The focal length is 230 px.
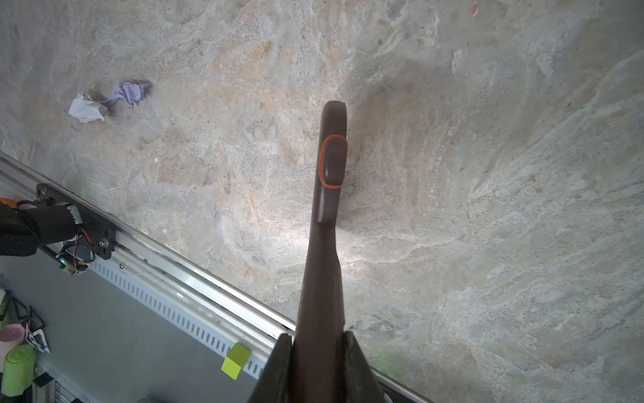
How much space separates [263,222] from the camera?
33.0cm

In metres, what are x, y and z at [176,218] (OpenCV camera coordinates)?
(-0.223, -0.001, 0.376)

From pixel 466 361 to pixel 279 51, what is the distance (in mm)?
430

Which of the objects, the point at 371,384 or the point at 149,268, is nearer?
the point at 371,384

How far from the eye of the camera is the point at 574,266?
23.4 cm

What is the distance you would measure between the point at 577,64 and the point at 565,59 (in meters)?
0.010

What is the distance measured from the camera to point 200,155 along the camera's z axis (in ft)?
1.113

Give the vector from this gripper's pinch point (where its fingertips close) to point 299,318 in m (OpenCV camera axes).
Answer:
(-0.004, -0.011, 0.000)

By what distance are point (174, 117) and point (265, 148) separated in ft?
0.506

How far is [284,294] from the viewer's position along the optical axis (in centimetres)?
34.3

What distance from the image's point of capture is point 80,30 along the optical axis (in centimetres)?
35.8

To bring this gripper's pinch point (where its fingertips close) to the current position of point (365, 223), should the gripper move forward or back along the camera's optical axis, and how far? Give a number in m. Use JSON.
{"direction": "forward", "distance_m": 0.194}

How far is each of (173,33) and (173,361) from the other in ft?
1.700

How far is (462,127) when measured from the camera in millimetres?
240

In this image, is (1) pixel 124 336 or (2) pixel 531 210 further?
(1) pixel 124 336

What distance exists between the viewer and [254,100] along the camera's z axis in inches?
11.77

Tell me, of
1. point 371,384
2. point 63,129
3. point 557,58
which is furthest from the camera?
point 63,129

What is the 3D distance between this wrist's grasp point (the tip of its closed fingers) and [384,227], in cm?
21.4

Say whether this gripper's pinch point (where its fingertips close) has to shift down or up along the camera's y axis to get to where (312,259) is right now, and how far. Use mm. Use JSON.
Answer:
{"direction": "up", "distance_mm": 29}

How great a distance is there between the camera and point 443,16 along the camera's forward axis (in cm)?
22.7

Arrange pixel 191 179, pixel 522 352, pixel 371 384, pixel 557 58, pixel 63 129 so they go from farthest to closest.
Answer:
1. pixel 63 129
2. pixel 191 179
3. pixel 522 352
4. pixel 557 58
5. pixel 371 384

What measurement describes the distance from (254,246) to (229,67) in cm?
23.2

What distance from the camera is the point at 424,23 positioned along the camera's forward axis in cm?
23.2

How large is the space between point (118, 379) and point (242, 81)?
2.092 ft

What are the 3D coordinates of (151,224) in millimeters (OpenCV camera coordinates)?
(-276, 9, 394)

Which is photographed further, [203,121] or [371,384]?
[203,121]

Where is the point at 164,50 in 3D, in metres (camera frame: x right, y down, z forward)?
(-0.208, -0.225, 0.322)
